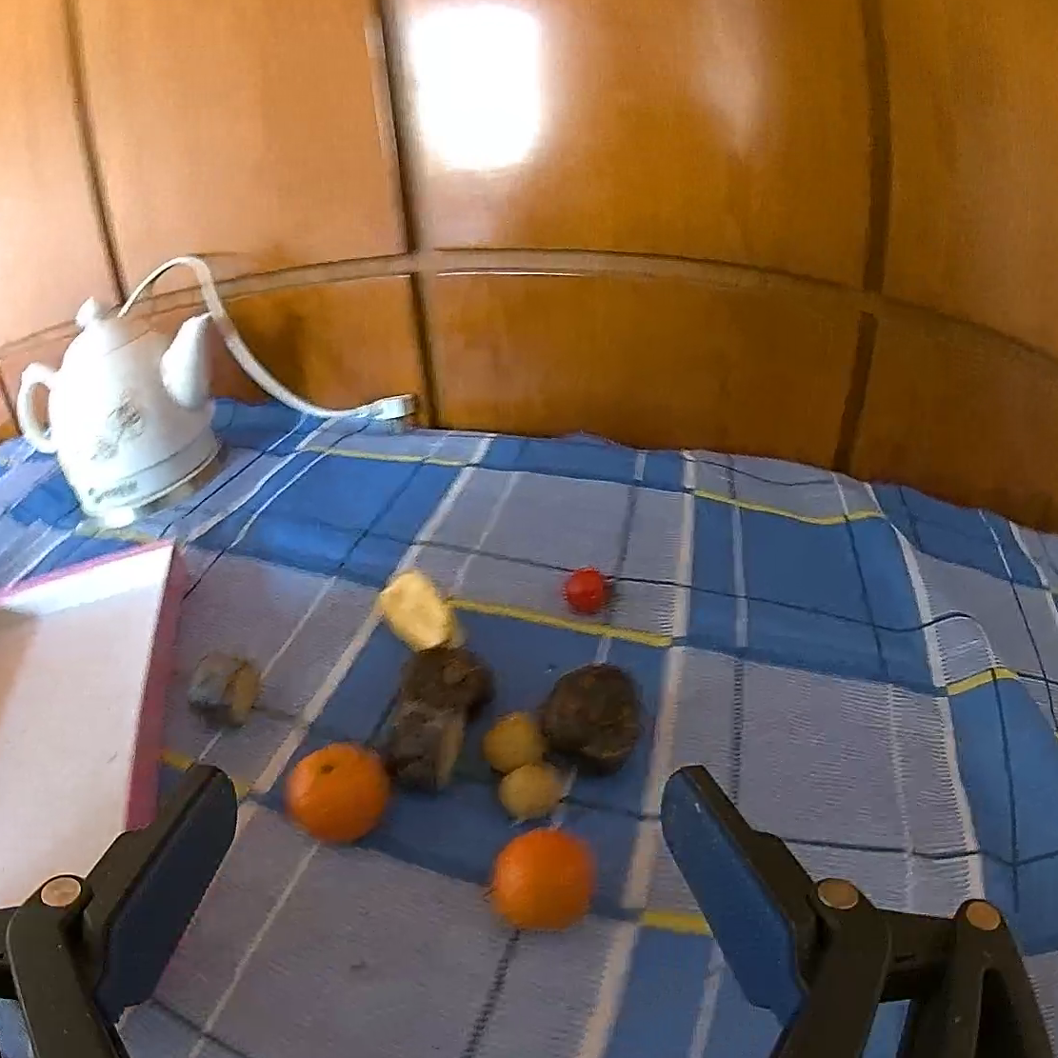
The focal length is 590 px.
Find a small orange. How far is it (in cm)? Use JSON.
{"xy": [335, 791], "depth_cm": 22.2}
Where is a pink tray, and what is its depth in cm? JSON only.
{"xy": [33, 748], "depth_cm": 27.6}
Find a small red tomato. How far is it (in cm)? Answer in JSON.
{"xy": [584, 588], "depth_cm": 32.3}
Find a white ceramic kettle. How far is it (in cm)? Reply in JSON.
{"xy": [129, 434], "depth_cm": 42.0}
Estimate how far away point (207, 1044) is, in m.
0.163
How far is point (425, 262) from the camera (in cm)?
44.9
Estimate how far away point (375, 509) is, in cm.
42.7
